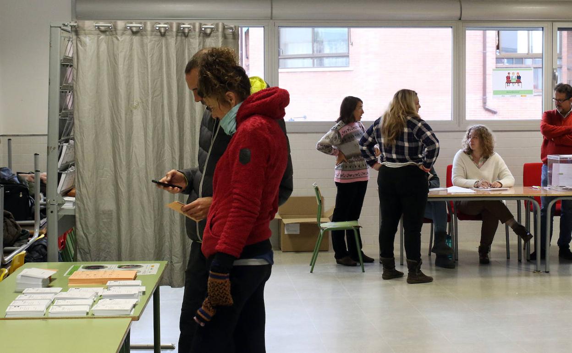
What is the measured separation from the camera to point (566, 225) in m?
5.80

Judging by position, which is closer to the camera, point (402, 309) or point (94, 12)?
point (402, 309)

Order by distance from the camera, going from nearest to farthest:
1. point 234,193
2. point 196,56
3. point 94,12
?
point 234,193 → point 196,56 → point 94,12

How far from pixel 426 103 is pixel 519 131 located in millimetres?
1079

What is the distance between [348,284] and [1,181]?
9.24ft

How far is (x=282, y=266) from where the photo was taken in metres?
5.56

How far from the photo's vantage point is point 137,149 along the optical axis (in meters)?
3.93

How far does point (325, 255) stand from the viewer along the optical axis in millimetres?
6094

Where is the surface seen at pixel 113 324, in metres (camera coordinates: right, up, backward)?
(-0.57, -0.49, -2.01)

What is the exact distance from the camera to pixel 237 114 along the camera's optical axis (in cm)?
201

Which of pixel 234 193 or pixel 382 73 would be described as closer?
pixel 234 193

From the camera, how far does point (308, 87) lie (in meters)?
6.57

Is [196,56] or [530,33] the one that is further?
[530,33]

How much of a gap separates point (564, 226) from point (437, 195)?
164cm

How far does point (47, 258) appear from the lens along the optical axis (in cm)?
343

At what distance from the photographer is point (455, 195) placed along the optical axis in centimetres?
508

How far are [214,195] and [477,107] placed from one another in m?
5.38

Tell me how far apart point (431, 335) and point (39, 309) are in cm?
239

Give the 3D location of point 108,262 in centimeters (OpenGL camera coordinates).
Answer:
(-85, -42, -291)

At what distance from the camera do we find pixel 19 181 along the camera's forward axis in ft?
15.9

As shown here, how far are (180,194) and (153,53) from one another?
3.05 ft

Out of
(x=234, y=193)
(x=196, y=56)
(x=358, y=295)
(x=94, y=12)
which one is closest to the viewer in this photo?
(x=234, y=193)

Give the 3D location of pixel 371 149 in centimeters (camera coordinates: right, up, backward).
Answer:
(73, 23, -519)
